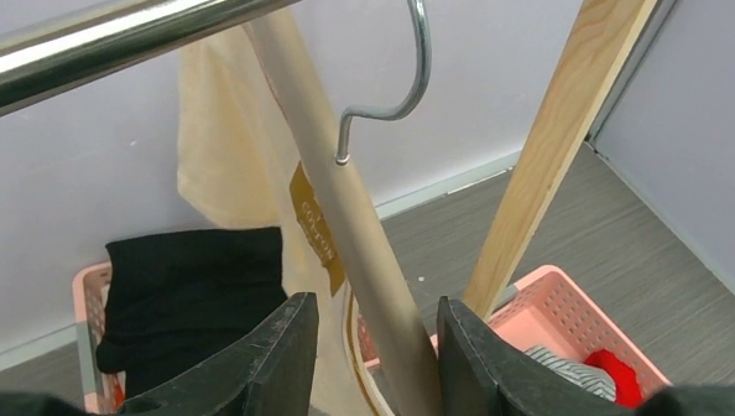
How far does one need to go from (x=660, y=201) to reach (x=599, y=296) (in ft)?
0.772

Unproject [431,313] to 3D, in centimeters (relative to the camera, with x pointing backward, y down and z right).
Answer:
(-68.1, 13.7, 8.3)

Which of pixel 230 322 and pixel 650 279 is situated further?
pixel 650 279

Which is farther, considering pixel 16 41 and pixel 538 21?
pixel 538 21

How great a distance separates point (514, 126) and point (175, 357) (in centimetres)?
57.7

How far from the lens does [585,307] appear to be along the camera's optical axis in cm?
61.8

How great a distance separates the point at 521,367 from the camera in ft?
0.296

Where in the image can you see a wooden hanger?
(353, 218)

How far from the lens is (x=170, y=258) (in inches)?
22.90

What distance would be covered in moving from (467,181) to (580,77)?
1.952 feet

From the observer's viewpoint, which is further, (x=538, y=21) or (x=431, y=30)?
(x=538, y=21)

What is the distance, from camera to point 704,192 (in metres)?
0.790

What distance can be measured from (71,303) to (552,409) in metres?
0.664

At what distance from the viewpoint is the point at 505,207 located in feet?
1.049

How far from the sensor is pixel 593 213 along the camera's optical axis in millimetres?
809

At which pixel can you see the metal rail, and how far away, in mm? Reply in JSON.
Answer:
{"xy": [105, 31], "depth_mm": 84}

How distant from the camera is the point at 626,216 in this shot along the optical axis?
812 mm

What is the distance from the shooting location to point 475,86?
0.707 meters

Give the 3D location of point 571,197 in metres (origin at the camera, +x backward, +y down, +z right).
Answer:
(-0.827, -0.016, 0.318)
